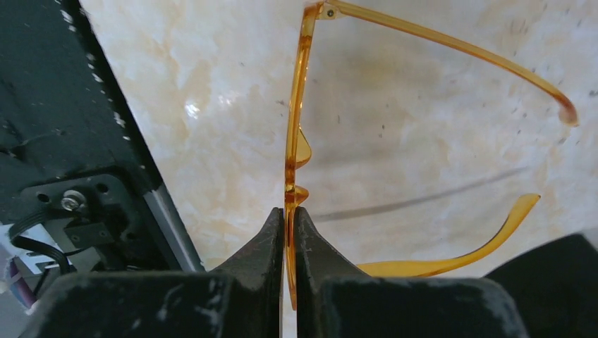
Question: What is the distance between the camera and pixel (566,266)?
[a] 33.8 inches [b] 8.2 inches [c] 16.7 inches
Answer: b

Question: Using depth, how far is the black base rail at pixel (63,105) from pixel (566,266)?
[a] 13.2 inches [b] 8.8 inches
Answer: a

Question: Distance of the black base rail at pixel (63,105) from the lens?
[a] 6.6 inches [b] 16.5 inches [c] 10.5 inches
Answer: a

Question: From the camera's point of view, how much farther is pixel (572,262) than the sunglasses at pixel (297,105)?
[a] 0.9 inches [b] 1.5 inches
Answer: b

